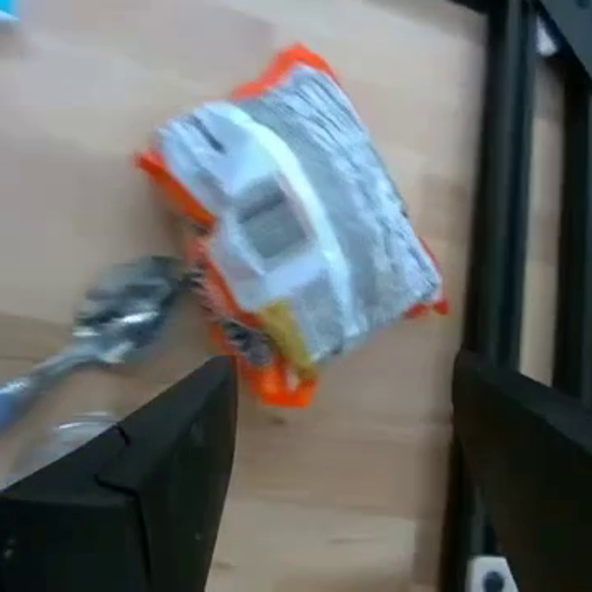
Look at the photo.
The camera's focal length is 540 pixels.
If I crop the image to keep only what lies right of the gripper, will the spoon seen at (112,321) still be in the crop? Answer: no
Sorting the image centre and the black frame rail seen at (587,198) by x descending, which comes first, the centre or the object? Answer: the object
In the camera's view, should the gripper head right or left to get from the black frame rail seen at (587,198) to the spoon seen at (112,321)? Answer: left
